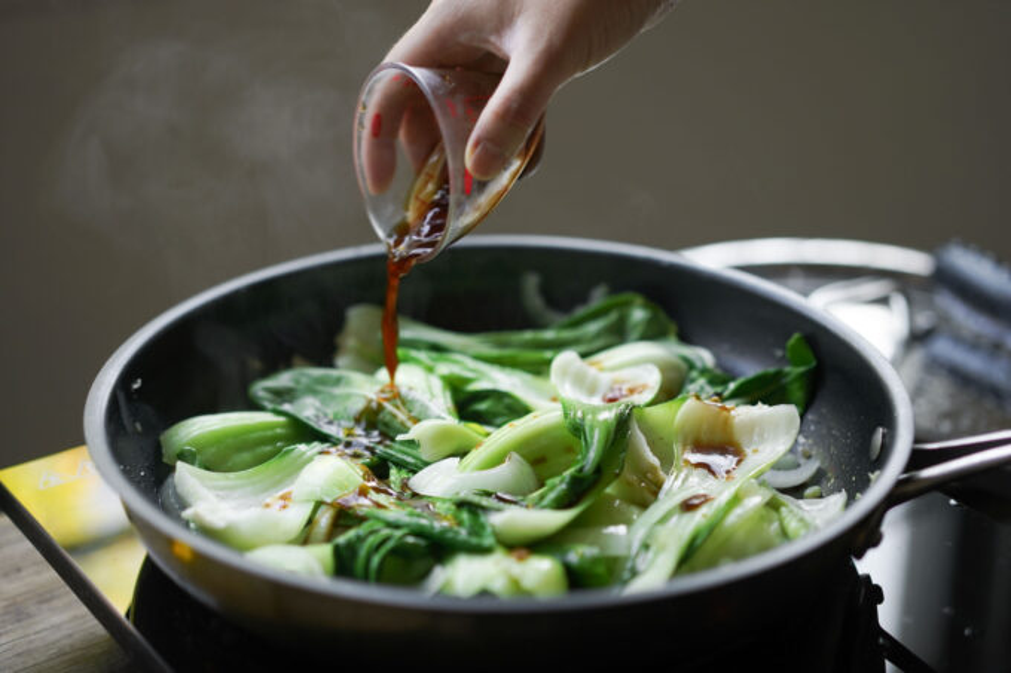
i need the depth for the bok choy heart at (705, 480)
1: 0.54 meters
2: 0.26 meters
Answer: 1
